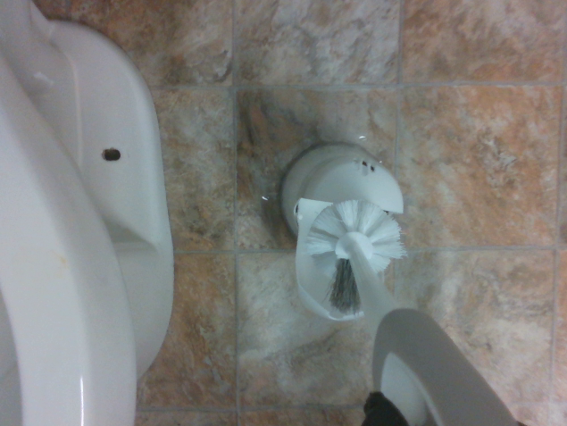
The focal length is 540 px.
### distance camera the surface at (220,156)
Somewhere near 668 millimeters.

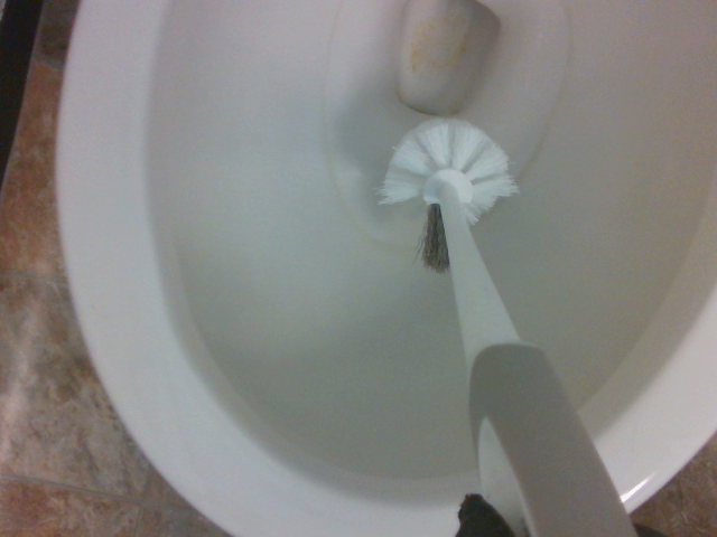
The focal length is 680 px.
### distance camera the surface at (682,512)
Somewhere near 718 millimeters.

